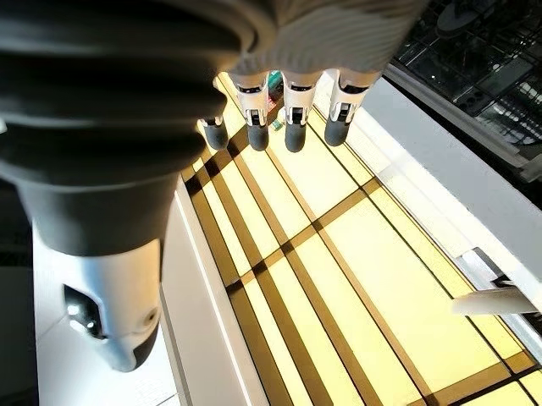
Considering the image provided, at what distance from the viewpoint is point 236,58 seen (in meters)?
0.062

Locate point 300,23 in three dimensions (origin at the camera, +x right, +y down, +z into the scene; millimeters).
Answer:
(10, -48, 66)

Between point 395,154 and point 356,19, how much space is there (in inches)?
10.85

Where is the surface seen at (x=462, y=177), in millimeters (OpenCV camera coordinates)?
(178, -34, 234)

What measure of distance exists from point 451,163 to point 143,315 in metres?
0.277

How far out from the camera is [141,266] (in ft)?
0.217

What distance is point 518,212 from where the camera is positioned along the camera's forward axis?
0.671 feet

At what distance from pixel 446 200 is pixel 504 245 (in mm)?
63

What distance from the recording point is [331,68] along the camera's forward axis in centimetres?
8.6

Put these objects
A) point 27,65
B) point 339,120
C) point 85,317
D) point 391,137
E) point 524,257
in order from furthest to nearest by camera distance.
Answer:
point 391,137
point 524,257
point 339,120
point 85,317
point 27,65

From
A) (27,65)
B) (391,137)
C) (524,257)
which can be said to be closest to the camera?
(27,65)

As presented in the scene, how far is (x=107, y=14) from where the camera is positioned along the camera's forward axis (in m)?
0.041

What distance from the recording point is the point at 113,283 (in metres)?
0.063

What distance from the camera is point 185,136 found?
0.200 feet

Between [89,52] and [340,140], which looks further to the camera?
[340,140]

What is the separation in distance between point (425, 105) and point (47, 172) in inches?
15.39

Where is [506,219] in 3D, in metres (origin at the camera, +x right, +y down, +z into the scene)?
(0.193, 0.003, 0.208)

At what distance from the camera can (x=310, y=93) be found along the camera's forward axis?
13.5 cm

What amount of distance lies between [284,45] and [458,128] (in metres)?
0.312

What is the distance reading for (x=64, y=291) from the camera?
0.065 metres

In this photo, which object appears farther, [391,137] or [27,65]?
[391,137]

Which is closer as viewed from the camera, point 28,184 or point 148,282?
point 28,184

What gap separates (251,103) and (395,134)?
0.203 meters
